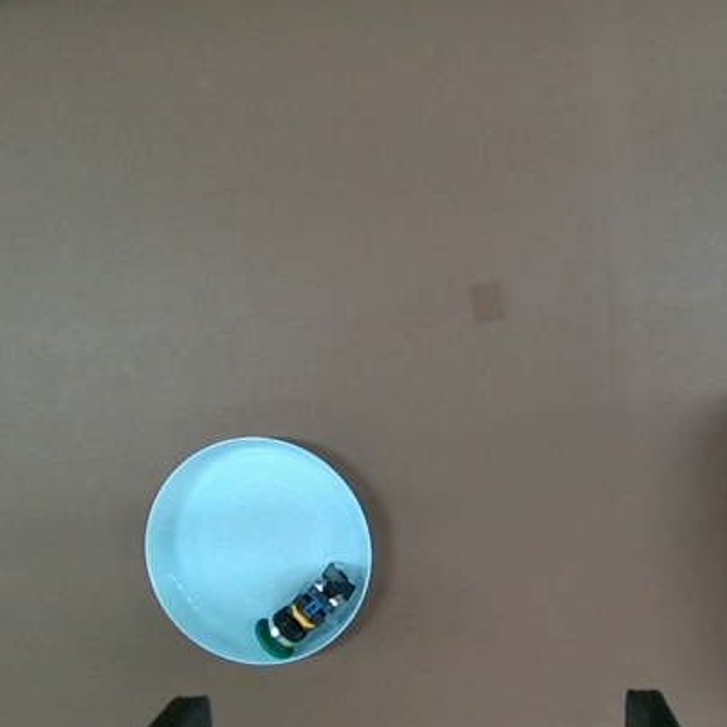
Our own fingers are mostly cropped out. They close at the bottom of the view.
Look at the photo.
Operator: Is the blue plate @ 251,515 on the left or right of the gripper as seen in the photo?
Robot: left
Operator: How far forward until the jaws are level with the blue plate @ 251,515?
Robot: ~40.4cm
